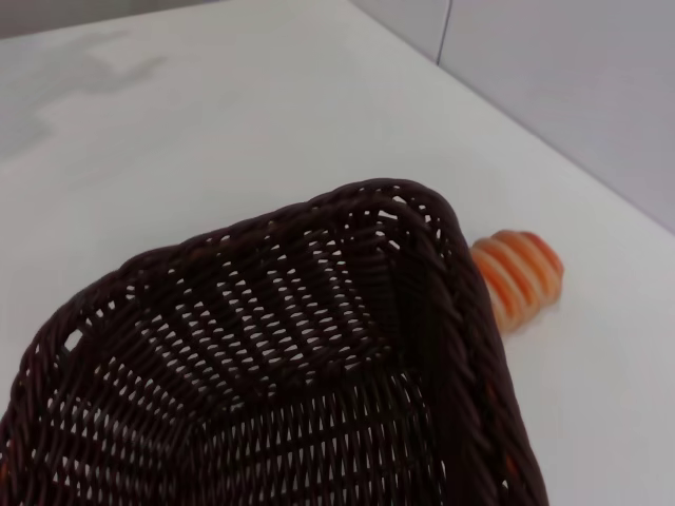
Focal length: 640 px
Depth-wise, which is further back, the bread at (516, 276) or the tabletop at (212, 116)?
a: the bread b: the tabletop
b
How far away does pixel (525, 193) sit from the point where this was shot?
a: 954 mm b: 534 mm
b
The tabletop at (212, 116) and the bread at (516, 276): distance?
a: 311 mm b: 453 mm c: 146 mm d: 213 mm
a
